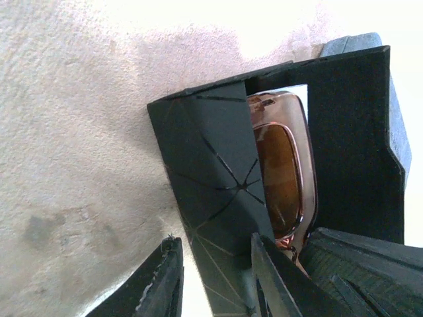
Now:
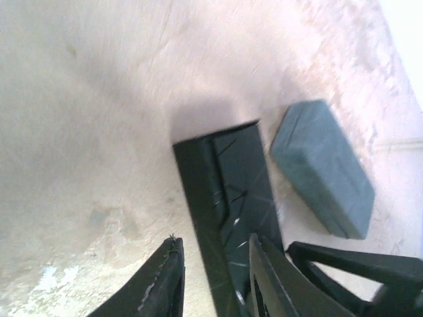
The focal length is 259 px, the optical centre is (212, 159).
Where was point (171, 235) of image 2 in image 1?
[170, 235]
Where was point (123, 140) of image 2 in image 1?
[79, 93]
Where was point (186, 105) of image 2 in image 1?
[186, 33]
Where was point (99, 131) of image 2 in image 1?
[26, 75]
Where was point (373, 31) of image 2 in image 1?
out of view
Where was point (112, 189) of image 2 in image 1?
[64, 179]
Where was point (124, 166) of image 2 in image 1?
[84, 138]
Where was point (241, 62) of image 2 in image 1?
out of view
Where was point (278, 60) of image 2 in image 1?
out of view
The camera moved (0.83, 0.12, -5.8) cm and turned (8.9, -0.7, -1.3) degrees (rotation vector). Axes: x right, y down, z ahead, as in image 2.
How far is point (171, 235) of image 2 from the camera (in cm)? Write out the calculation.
Same point in image 1: (170, 235)
Lens distortion: small
Without the rotation = (170, 235) rotated by (-8.9, 0.7, 1.3) degrees = (169, 280)
Parallax in y = 280 - 235 = 45 px
Pixels from centre = 280 - 159 = 121 px
Depth = (focal length · move down - pixels from centre · move ahead) / parallax = (259 · 0.12 - 121 · (-5.8)) / 45 = (31.08 - (-701.8)) / 45 = 732.88 / 45 = 16.3 cm
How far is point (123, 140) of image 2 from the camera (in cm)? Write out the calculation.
Same point in image 1: (79, 93)
Lens distortion: small
Without the rotation = (79, 93) rotated by (-8.9, 0.7, 1.3) degrees = (88, 132)
Parallax in x = 88 - 123 = -35 px
Pixels from centre = 88 - 212 = -124 px
Depth = (focal length · move right - pixels from centre · move ahead) / parallax = (259 · 0.83 - (-124) · (-5.8)) / (-35) = (214.97 - 719.2) / (-35) = -504.23 / (-35) = 14.4 cm
